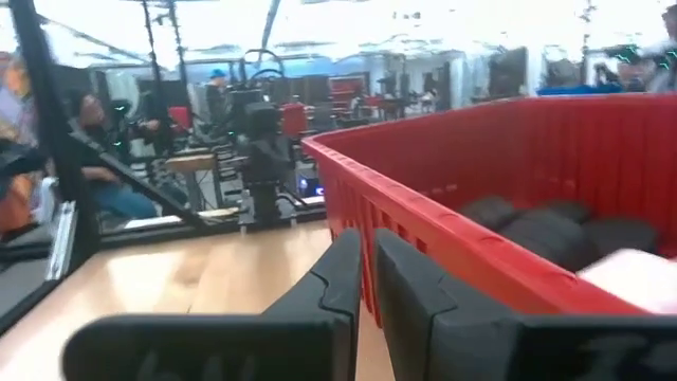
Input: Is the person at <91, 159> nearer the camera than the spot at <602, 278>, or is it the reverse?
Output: the spot at <602, 278>
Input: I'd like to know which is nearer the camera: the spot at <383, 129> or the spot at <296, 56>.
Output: the spot at <383, 129>
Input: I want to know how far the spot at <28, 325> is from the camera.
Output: 0.464m
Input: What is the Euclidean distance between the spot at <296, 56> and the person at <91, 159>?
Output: 4.100m
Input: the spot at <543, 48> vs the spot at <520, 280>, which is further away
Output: the spot at <543, 48>
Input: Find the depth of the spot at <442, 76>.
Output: 4.959m
